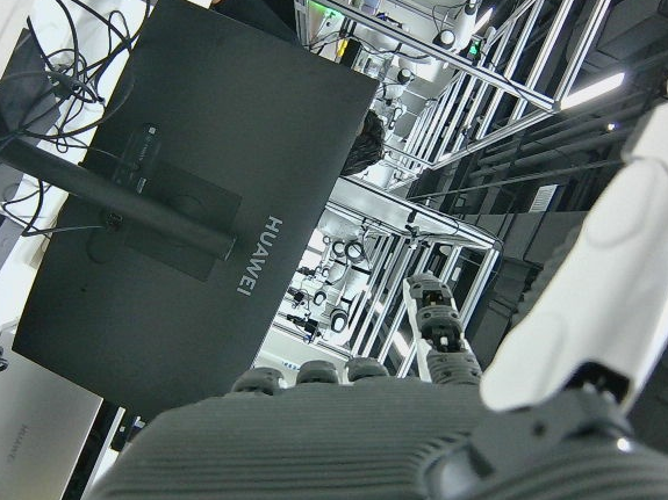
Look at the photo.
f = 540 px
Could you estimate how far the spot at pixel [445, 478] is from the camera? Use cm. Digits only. 9.9
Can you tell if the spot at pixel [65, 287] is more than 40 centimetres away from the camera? Yep
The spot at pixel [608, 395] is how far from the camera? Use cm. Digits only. 10.4
